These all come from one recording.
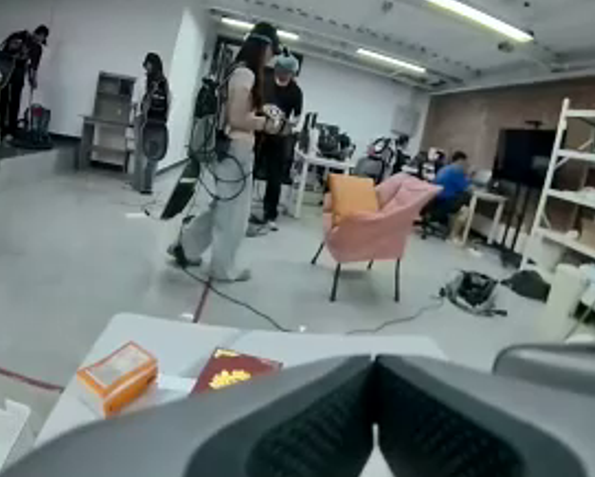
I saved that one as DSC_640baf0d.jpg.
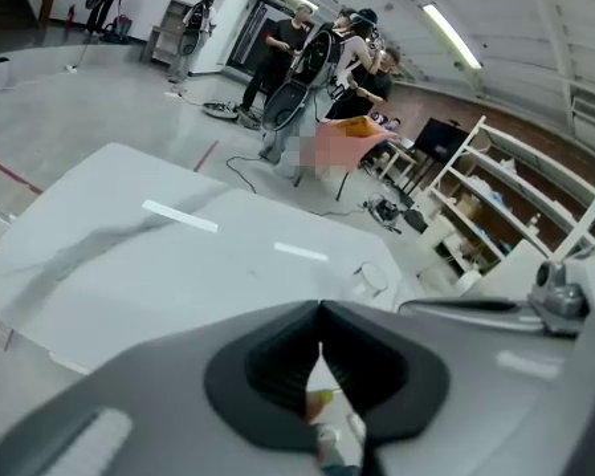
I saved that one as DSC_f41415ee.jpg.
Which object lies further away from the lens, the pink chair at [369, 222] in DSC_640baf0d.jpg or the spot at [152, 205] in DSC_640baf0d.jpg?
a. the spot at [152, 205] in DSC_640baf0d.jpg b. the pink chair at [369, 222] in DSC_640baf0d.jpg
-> a.
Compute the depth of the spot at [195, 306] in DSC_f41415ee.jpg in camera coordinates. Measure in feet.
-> 1 foot.
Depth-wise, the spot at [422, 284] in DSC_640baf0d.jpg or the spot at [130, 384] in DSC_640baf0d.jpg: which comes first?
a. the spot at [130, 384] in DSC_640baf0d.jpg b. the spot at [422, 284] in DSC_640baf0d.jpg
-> a.
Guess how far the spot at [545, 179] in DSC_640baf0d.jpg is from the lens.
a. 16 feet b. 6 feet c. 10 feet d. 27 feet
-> c.
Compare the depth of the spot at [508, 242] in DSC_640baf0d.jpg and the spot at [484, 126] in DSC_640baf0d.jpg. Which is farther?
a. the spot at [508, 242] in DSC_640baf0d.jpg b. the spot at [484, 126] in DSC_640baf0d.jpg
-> b.
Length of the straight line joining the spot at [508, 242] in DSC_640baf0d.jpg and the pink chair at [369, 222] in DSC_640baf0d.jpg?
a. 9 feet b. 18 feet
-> a.
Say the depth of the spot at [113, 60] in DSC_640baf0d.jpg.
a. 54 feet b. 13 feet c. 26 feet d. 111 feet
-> b.
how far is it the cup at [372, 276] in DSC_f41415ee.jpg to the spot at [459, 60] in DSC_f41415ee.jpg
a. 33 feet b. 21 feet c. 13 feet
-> c.
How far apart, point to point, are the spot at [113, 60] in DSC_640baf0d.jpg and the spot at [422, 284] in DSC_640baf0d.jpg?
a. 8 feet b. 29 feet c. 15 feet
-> c.
